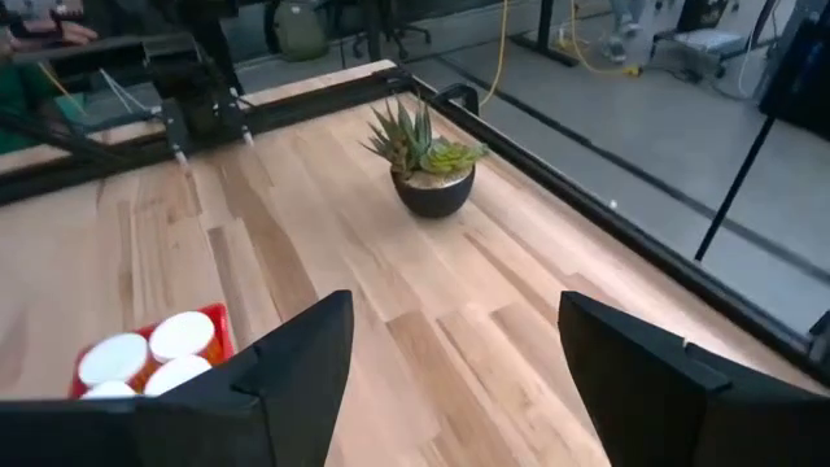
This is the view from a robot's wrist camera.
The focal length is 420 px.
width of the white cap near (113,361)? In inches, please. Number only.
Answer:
2.0
